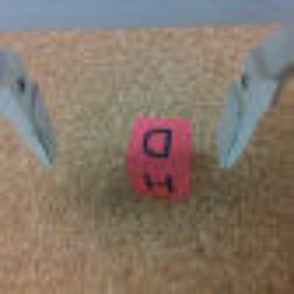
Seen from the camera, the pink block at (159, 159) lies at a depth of 21 cm.
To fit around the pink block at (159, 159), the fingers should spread 3 cm.
